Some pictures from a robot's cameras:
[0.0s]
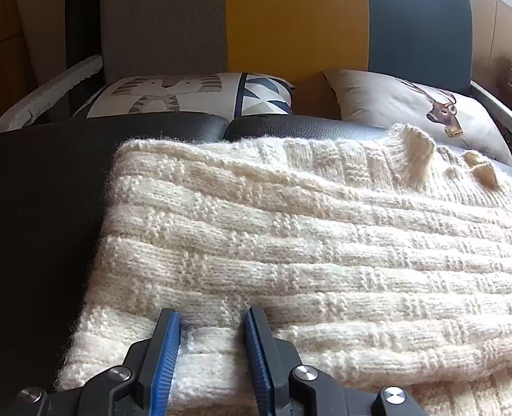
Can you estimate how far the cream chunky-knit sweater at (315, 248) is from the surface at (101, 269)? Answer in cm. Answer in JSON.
{"value_cm": 9.6}
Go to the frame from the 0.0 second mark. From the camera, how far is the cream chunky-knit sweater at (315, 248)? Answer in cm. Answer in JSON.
{"value_cm": 13.7}
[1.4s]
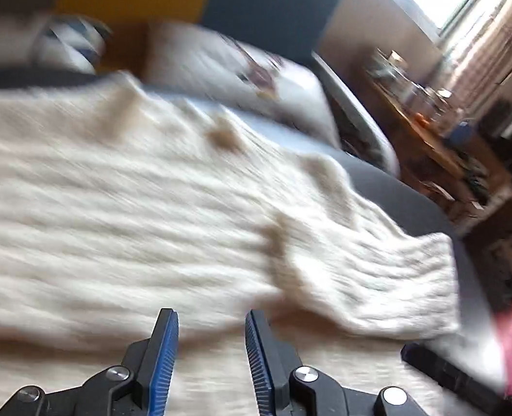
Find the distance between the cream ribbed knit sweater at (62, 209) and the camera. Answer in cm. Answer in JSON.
{"value_cm": 13.1}
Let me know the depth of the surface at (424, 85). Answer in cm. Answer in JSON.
{"value_cm": 138.3}
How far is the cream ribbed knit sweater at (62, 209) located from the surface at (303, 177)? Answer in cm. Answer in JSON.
{"value_cm": 22.8}
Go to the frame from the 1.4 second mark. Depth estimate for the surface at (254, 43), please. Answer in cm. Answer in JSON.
{"value_cm": 77.1}
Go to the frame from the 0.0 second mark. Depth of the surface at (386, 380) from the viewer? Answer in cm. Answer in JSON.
{"value_cm": 9.2}
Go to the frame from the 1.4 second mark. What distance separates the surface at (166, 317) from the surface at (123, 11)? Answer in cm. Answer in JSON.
{"value_cm": 79.6}
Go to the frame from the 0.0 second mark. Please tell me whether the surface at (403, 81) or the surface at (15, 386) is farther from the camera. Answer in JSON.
{"value": "surface at (403, 81)"}
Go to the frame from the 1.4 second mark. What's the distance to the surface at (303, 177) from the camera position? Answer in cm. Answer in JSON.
{"value_cm": 30.2}
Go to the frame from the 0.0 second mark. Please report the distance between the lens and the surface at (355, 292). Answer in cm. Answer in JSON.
{"value_cm": 12.0}
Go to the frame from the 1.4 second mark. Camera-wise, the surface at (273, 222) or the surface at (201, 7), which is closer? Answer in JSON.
{"value": "surface at (273, 222)"}
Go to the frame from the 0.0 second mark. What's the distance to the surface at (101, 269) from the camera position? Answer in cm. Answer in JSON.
{"value_cm": 11.3}
